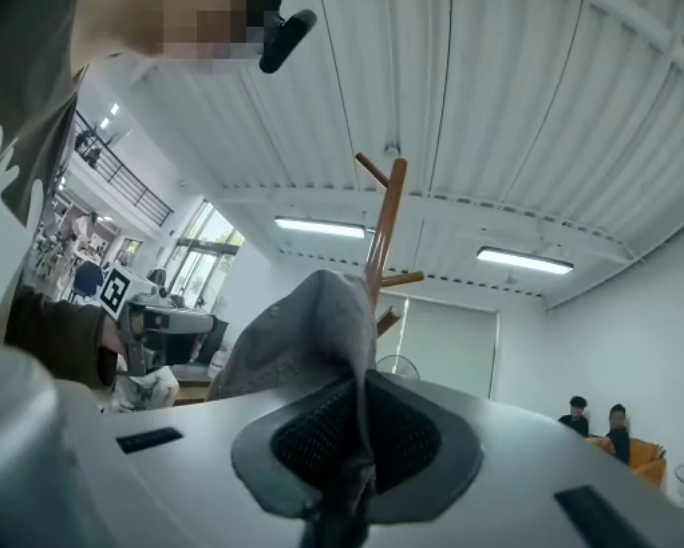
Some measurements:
* **estimated depth of the surface at column 510, row 310:** 2.91 metres
* **more distant: the surface at column 315, row 228 or the surface at column 304, row 239:** the surface at column 304, row 239
* **the surface at column 402, row 239 depth from viewpoint:** 2.65 metres
